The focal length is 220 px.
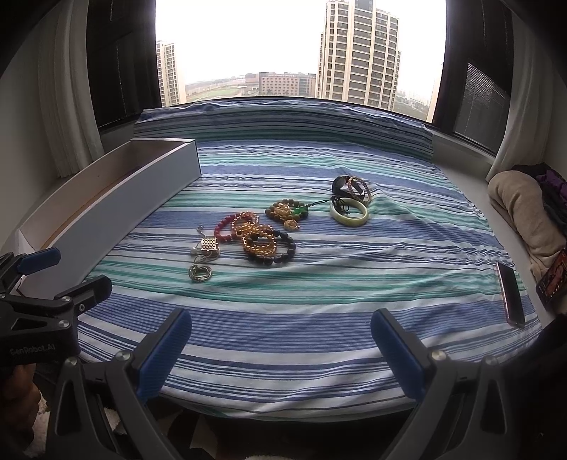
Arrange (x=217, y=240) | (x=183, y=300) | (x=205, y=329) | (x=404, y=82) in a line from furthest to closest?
1. (x=404, y=82)
2. (x=217, y=240)
3. (x=183, y=300)
4. (x=205, y=329)

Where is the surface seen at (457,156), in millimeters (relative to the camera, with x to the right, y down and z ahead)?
(772, -381, 658)

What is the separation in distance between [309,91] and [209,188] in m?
0.626

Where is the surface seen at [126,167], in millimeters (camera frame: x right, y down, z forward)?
(-496, -248, 541)

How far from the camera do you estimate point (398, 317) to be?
9.94 inches

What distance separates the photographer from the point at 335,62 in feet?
2.043

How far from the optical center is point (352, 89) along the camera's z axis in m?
0.697

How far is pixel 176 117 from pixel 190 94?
199 millimetres

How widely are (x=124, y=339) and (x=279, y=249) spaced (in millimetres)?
270

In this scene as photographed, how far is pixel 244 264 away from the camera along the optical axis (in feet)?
1.039

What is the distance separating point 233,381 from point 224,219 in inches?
10.68

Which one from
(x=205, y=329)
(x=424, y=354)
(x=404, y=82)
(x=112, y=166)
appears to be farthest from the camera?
(x=404, y=82)

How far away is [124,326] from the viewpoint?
22.9 cm

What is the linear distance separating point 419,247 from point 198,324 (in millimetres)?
384

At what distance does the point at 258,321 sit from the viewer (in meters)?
0.255

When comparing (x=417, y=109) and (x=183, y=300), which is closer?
(x=183, y=300)

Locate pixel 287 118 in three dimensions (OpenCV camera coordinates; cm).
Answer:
(2.2, -42.9, 65.7)

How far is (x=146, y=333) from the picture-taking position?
229mm

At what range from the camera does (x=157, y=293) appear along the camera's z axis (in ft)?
0.895

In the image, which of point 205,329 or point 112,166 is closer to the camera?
point 205,329

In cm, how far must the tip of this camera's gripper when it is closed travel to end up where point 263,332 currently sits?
13.6

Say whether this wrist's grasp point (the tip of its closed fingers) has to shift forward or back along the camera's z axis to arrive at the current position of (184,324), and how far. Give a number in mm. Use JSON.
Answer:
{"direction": "back", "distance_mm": 28}

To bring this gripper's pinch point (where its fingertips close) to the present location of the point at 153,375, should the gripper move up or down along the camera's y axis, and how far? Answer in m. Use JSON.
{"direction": "down", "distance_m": 0.018}

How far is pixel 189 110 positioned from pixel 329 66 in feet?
1.893

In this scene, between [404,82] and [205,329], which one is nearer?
[205,329]

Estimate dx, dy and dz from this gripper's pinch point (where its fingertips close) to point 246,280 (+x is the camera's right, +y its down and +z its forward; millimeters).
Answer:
(-48, 13, 163)

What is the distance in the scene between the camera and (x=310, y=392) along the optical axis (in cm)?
18.6
